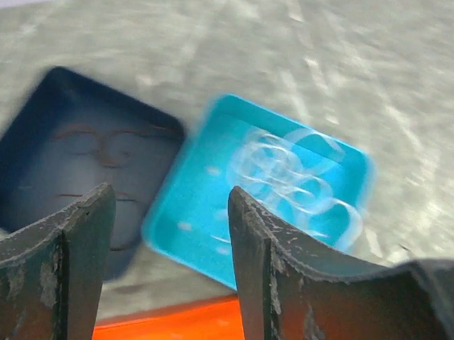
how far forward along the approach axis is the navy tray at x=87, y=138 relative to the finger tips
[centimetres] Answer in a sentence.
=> To be level with the navy tray at x=87, y=138, the gripper must still advance 19.5 cm.
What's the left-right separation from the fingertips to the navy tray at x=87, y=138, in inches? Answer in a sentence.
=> The sideways correction needed to align the end effector with the navy tray at x=87, y=138 is 4.5 in left.
